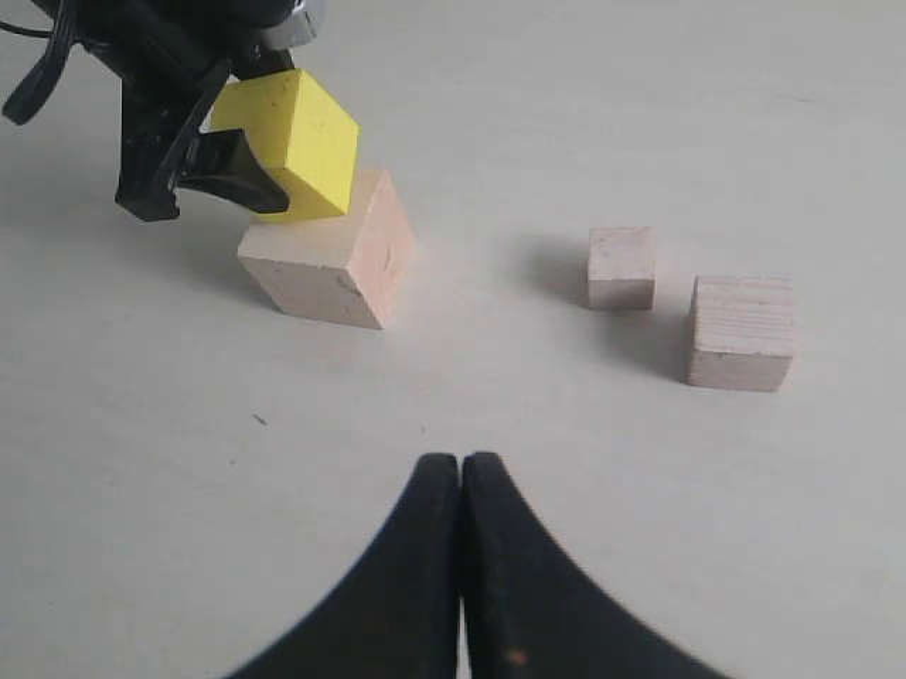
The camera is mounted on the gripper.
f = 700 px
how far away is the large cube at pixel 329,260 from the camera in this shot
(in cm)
42.8 cm.
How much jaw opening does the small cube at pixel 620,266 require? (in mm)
Best guess: 40 mm.
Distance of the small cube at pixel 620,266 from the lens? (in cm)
Estimated at 43.3 cm.
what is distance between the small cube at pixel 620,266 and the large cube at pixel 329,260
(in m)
Approximately 0.180 m.
